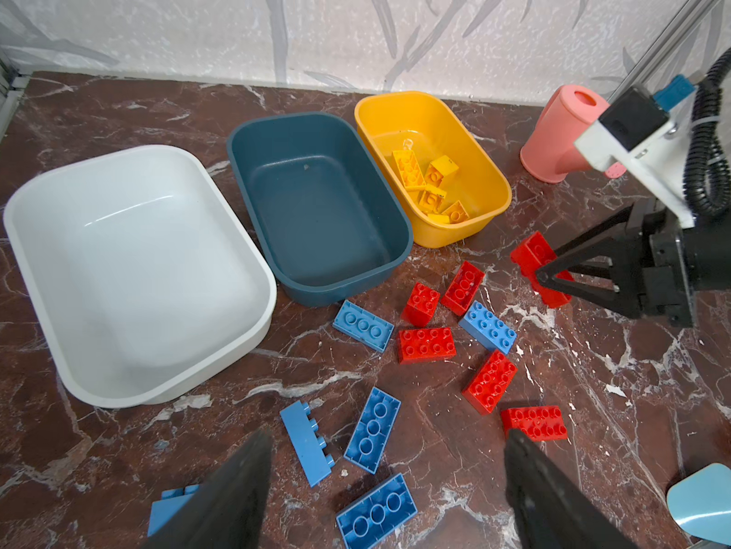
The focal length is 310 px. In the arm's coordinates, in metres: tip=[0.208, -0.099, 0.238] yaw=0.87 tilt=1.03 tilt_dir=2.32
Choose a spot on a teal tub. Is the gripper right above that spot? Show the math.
Teal tub: pixel (255, 137)
Going straight down, the gripper lands at: (334, 468)
Gap right in the picture ≈ -0.133 m
Gap up in the picture ≈ 0.343 m
Picture right, in the arm's axes = (cos(yaw), sin(yaw)) = (cos(0.87), sin(0.87)) = (0.645, 0.764)
Picture up, in the arm's axes = (-sin(yaw), cos(yaw)) = (-0.764, 0.645)
Move = gap right · picture right + gap up · picture up = -0.133 · (0.645, 0.764) + 0.343 · (-0.764, 0.645) = (-0.348, 0.120) m
Target = tip + move = (0.208, -0.099) + (-0.348, 0.120) = (-0.140, 0.021) m
Length of the move = √((-0.348)² + 0.120²) = 0.368 m
Lined up (within 0.02 m)? 0.368 ≥ 0.02, so no
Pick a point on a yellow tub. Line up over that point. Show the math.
Yellow tub: pixel (497, 190)
Going straight down, the gripper lands at: (334, 468)
Gap right in the picture ≈ 0.206 m
Gap up in the picture ≈ 0.325 m
Picture right, in the arm's axes = (cos(yaw), sin(yaw)) = (cos(0.87), sin(0.87)) = (0.645, 0.764)
Picture up, in the arm's axes = (-sin(yaw), cos(yaw)) = (-0.764, 0.645)
Move = gap right · picture right + gap up · picture up = 0.206 · (0.645, 0.764) + 0.325 · (-0.764, 0.645) = (-0.115, 0.367) m
Target = tip + move = (0.208, -0.099) + (-0.115, 0.367) = (0.093, 0.268) m
Length of the move = √((-0.115)² + 0.367²) = 0.385 m
Lined up to begin with (within 0.02 m)? 0.385 ≥ 0.02, so no
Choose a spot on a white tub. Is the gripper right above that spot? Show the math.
White tub: pixel (26, 209)
Going straight down, the gripper lands at: (334, 468)
Gap right in the picture ≈ -0.299 m
Gap up in the picture ≈ 0.190 m
Picture right, in the arm's axes = (cos(yaw), sin(yaw)) = (cos(0.87), sin(0.87)) = (0.645, 0.764)
Picture up, in the arm's axes = (-sin(yaw), cos(yaw)) = (-0.764, 0.645)
Move = gap right · picture right + gap up · picture up = -0.299 · (0.645, 0.764) + 0.190 · (-0.764, 0.645) = (-0.338, -0.106) m
Target = tip + move = (0.208, -0.099) + (-0.338, -0.106) = (-0.130, -0.205) m
Length of the move = √((-0.338)² + (-0.106)²) = 0.354 m
Lined up (within 0.02 m)? 0.354 ≥ 0.02, so no
